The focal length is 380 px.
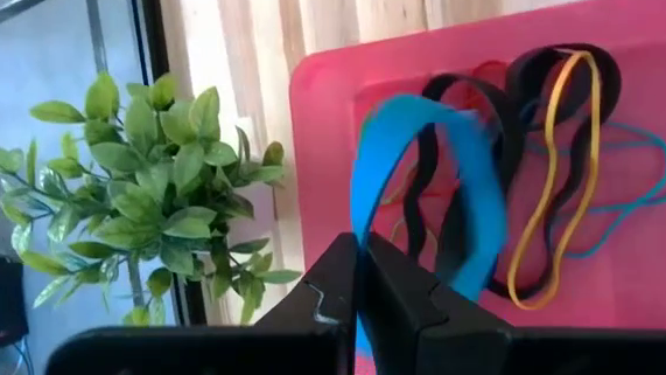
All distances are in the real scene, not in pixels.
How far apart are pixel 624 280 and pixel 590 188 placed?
0.057m

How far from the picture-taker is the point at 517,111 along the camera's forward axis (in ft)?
0.670

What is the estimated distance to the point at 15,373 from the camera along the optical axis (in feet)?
7.490

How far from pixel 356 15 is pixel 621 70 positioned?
0.524ft

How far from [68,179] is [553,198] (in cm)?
26.5

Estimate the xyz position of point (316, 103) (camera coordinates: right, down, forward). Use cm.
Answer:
(-1.0, -5.2, 23.6)

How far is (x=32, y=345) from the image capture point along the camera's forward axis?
7.232 feet

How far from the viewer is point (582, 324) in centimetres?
22.1

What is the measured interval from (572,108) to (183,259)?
21.4 centimetres

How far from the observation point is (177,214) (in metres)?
0.189

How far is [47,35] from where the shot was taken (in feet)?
6.037

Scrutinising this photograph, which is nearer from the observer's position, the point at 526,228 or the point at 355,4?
the point at 526,228

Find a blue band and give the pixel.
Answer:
(483,207)

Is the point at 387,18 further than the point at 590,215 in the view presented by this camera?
Yes

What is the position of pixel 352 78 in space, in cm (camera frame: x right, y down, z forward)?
(1.3, -7.1, 24.6)

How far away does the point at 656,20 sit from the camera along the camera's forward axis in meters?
0.186

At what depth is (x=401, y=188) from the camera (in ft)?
0.823

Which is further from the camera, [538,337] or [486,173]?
[486,173]
